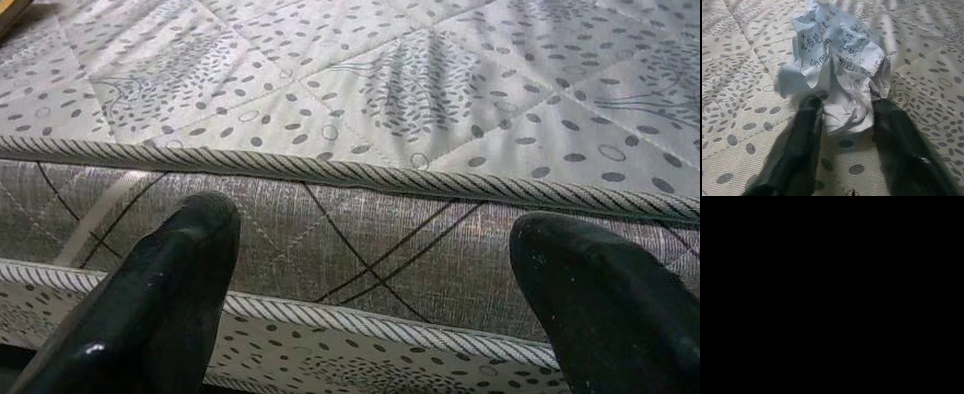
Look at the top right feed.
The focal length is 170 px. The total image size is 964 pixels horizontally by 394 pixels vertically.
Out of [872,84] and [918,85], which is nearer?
[872,84]

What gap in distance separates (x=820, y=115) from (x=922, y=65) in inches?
4.55

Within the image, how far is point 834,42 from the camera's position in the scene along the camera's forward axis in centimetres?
11.1

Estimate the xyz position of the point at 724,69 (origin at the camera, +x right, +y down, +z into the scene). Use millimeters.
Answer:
(-96, -24, 148)

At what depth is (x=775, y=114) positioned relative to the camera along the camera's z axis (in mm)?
115

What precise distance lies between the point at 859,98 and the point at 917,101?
0.180ft

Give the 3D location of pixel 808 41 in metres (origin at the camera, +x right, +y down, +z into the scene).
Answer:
(-0.015, -0.034, 0.100)

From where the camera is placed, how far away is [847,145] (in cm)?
9.5

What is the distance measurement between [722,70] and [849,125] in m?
0.127

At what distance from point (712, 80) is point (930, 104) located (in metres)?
0.173

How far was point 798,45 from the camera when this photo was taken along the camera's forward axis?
0.321 ft

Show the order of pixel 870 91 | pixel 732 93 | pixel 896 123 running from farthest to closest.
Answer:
pixel 732 93, pixel 870 91, pixel 896 123

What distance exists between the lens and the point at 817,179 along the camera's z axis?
0.086 m

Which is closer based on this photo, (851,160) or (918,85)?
(851,160)

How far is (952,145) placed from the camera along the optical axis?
99 millimetres

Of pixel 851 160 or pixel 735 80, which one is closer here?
pixel 851 160

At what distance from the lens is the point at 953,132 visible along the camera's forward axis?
10.5cm

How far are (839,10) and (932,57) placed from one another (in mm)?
103

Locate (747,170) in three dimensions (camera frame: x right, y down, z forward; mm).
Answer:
(-47, 40, 91)

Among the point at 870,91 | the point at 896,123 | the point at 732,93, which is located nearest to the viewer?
the point at 896,123

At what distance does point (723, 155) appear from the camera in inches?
3.80

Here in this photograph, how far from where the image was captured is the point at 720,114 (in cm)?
11.5

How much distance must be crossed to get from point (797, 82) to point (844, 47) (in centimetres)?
3.9
